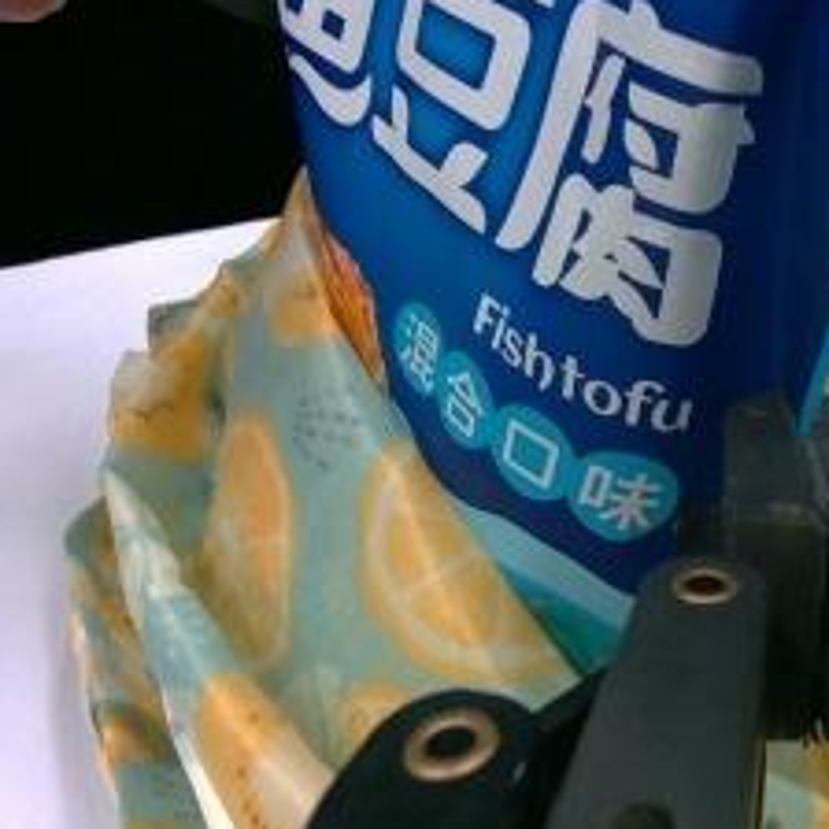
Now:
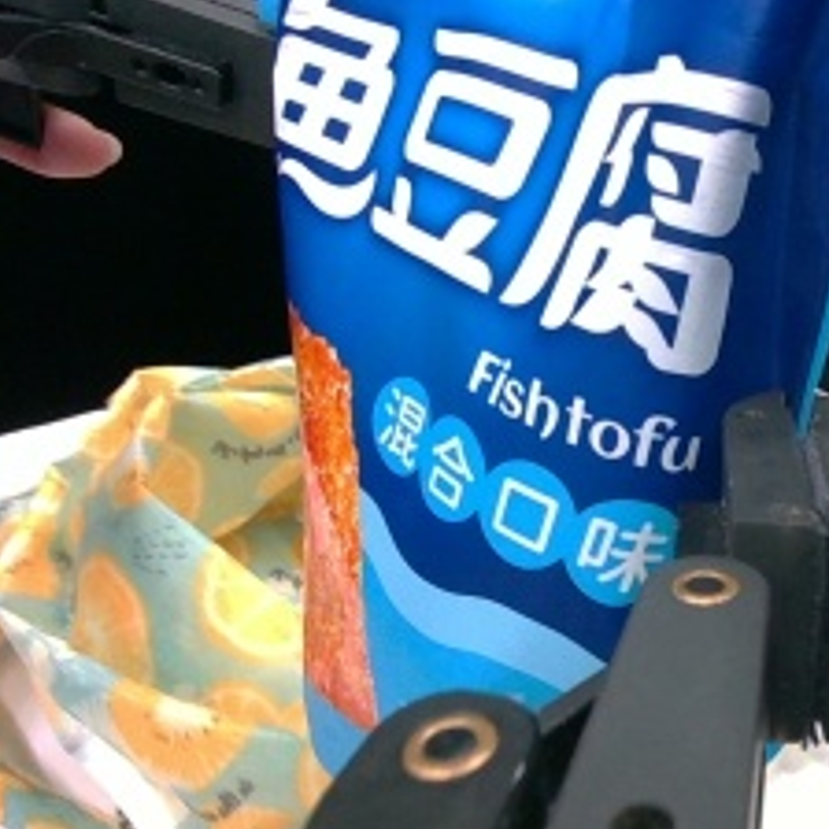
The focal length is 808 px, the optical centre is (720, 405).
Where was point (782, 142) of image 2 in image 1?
moved
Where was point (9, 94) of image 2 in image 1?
out of view
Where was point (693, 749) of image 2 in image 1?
on the gripper
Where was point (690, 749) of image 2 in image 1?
on the gripper
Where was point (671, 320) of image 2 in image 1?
moved
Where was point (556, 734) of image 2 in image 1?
on the gripper
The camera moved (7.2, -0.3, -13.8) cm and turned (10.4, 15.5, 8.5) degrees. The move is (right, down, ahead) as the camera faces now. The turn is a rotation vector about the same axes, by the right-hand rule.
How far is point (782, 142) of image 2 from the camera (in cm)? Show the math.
In image 1: it moved, so can't triangulate
Depth ~ 9.8 cm
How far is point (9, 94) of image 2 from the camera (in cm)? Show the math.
In image 1: out of view, so can't triangulate
Depth ~ 19.8 cm
